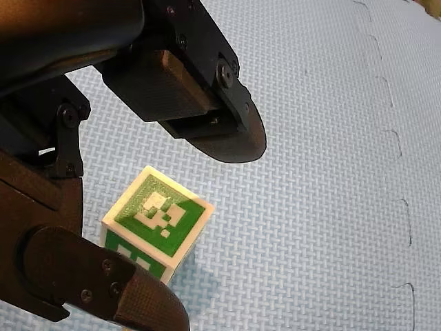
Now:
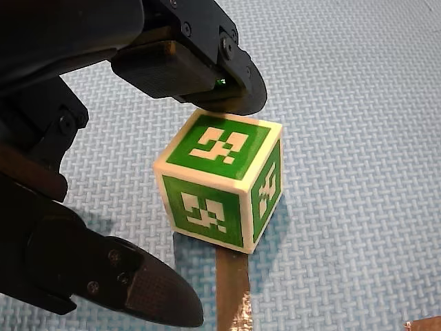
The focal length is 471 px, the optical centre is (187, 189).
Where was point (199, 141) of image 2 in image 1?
[144, 205]
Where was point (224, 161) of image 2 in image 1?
[162, 233]
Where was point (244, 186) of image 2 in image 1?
[173, 264]
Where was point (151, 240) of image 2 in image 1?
hidden
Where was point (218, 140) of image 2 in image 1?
[159, 208]
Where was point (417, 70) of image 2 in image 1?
[347, 173]
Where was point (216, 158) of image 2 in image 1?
[155, 229]
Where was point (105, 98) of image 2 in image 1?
hidden
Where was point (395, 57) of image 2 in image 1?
[332, 153]
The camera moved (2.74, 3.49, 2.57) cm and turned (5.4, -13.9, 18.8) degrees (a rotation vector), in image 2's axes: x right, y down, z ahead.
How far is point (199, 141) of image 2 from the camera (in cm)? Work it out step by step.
Same point in image 1: (144, 205)
Lens distortion: small
Corrected for the turn = (144, 205) rotated by (-5.4, 13.9, -18.8) degrees = (272, 244)
Shift in y = 244 − 141 = 103 px
Pixels from centre = 244 − 189 = 55 px
Depth = (focal length × move down − pixels from centre × move ahead) / shift = (471 × 3.49 − 55 × 2.57) / 103 = (1643.79 − 141.35) / 103 = 1502.44 / 103 = 14.6 cm
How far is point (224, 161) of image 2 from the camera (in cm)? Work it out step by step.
Same point in image 1: (162, 233)
Lens distortion: small
Corrected for the turn = (162, 233) rotated by (-5.4, 13.9, -18.8) degrees = (300, 266)
Shift in y = 266 − 161 = 105 px
Pixels from centre = 266 − 189 = 77 px
Depth = (focal length × move down − pixels from centre × move ahead) / shift = (471 × 3.49 − 77 × 2.57) / 105 = (1643.79 − 197.89) / 105 = 1445.9 / 105 = 13.8 cm
